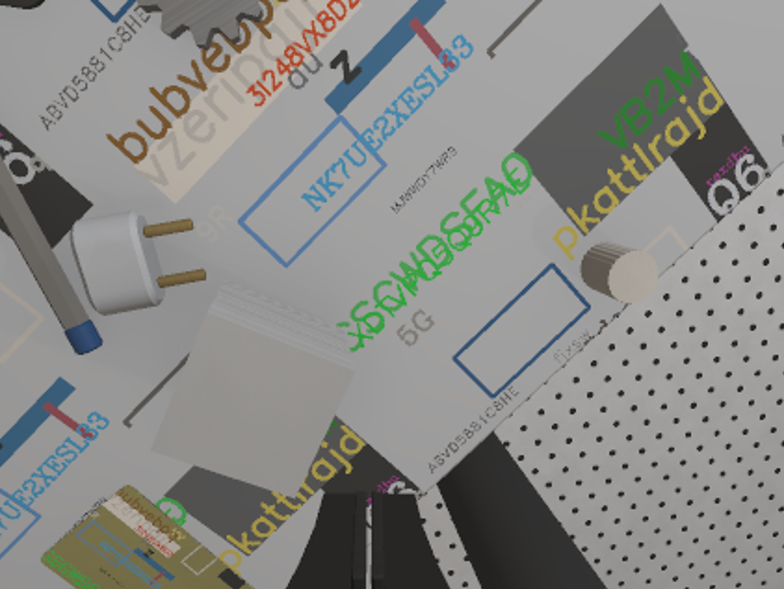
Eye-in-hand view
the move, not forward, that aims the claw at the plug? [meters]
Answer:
0.086m to the left / 0.033m up
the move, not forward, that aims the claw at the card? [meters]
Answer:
0.100m to the left / 0.115m down
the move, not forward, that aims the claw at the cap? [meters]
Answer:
0.097m to the right / 0.023m up
